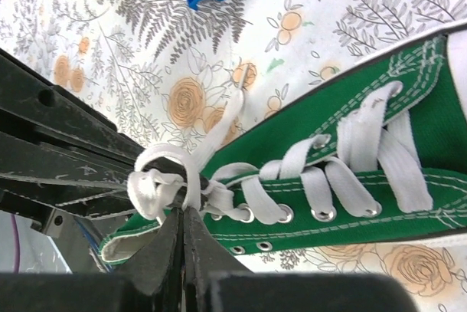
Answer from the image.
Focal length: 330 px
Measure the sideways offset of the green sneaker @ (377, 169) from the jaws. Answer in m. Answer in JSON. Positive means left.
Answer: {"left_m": -0.079}
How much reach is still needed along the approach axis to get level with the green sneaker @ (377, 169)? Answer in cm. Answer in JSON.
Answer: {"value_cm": 0.5}
